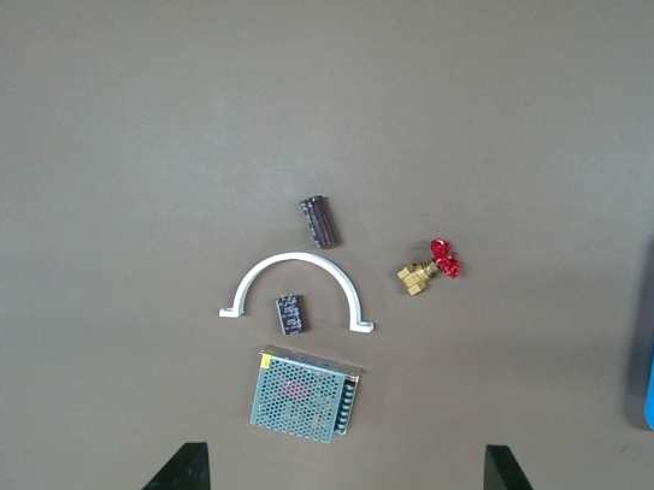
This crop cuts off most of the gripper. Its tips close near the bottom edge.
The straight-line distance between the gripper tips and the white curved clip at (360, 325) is 42.9 cm.
